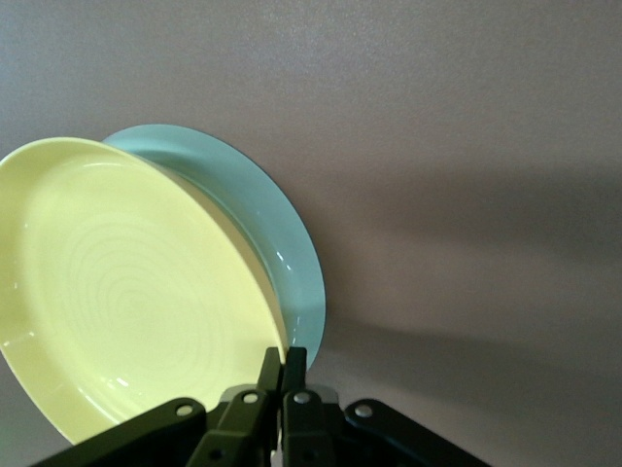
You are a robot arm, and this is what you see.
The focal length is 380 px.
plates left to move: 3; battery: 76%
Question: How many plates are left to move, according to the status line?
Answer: 3 plates

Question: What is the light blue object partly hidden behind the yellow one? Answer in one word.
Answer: Plate

Question: In the actual world, the green plate at (277, 244) is how far from the surface at (313, 134)?
Answer: 2.2 inches.

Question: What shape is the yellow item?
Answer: It is round with a raised rim.

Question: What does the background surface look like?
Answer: It is a plain, smooth grey-brown surface with soft shadows on it.

Question: Tell me the distance from the viewpoint to the surface at (516, 143).
Answer: 5.8 inches.

